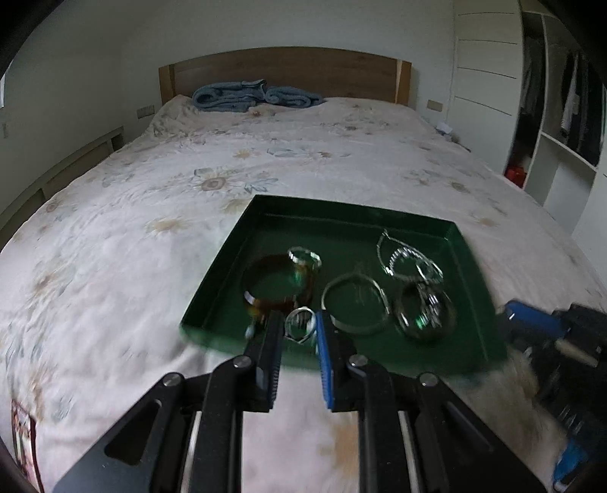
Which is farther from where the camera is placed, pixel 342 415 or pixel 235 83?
pixel 235 83

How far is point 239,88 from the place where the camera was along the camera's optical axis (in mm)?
1040

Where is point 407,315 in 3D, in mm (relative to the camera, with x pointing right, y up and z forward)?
(104, -58, 204)

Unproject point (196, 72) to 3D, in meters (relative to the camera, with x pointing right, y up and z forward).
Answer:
(-0.720, 1.265, 1.123)

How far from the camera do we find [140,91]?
44.45 inches

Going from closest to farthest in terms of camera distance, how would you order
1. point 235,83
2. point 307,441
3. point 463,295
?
point 307,441 < point 463,295 < point 235,83

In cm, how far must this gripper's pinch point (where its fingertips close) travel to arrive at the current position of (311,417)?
8.6

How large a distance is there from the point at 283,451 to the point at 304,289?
0.148 metres

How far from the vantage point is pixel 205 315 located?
0.199 meters

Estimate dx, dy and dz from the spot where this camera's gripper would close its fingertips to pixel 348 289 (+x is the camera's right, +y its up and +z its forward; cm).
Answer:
(5.0, 0.0, 10.6)

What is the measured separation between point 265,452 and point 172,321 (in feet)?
0.483

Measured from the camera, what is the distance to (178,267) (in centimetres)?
25.1

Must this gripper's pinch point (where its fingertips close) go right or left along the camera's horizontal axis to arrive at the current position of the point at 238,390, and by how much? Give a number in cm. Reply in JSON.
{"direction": "left", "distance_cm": 1.9}

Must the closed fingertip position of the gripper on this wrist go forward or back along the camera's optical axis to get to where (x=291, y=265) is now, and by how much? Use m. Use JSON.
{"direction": "forward", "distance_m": 0.115}

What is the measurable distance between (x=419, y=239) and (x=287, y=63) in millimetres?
1544

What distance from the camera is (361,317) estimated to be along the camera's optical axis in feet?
0.690

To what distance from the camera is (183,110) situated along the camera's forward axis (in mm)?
1019

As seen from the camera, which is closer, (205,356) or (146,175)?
(205,356)

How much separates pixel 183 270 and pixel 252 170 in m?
0.304

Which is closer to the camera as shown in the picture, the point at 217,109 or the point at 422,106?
the point at 217,109

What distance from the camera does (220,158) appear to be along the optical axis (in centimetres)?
55.1

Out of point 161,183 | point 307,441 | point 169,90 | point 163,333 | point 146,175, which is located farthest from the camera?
point 169,90

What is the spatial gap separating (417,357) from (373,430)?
0.169 m

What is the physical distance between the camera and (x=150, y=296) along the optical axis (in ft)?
0.713

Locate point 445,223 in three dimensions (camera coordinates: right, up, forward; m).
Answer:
(0.212, 0.046, 0.292)

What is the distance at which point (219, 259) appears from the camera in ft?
0.747

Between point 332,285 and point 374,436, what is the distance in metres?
0.195
